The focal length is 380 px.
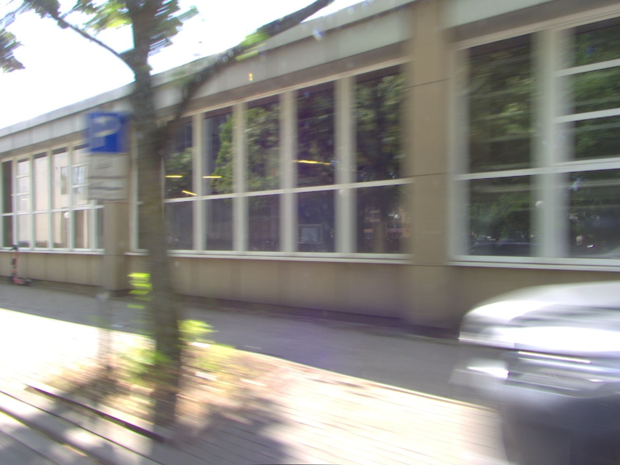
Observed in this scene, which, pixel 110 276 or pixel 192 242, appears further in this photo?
pixel 110 276

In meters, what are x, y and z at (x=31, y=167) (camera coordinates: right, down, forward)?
(-9.10, -2.05, 12.09)

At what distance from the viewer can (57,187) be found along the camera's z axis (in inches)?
453

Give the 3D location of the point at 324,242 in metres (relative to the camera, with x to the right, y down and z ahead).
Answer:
(0.28, 0.20, 7.59)

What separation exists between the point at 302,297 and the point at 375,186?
2.28 metres

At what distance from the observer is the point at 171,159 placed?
3.74 meters

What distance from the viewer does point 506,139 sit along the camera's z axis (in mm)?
5832

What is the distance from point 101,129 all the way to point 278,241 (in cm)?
536

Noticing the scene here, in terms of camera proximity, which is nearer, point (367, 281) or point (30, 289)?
point (367, 281)

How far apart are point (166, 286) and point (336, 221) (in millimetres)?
4363

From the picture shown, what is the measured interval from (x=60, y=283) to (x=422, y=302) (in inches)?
421

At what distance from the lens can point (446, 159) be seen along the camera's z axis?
5355 mm

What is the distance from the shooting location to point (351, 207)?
6.60 m

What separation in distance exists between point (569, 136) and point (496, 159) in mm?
898

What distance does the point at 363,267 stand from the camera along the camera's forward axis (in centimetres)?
628

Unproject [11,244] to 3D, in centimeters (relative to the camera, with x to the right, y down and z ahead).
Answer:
(-1095, 43, 1347)

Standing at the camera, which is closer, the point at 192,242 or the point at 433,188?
the point at 433,188

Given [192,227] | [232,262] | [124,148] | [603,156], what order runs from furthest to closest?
[192,227] > [232,262] > [603,156] > [124,148]

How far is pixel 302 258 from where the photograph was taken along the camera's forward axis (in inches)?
273

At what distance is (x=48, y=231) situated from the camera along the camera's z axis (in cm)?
1184

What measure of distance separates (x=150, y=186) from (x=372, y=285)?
3808 millimetres

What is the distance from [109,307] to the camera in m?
7.85

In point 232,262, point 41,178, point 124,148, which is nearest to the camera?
point 124,148
